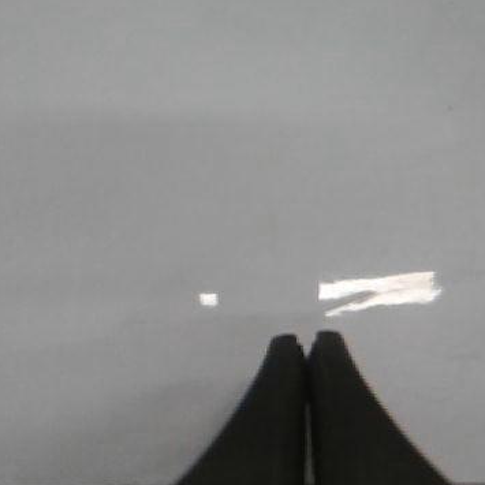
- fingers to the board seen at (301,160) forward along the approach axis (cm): 4
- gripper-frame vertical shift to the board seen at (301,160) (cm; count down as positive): -3
